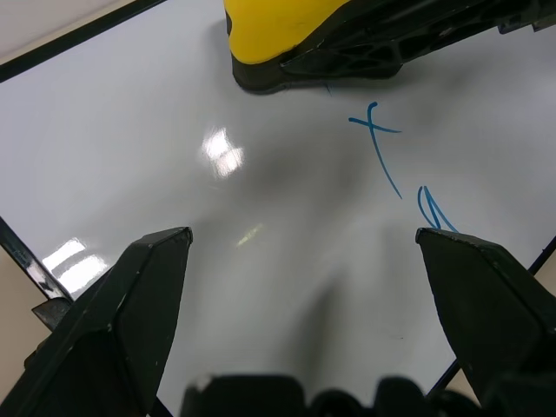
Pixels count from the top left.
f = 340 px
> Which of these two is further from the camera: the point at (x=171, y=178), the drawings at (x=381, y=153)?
drawings at (x=381, y=153)
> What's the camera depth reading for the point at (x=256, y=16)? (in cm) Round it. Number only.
12
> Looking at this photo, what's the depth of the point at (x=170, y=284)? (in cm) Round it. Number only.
8
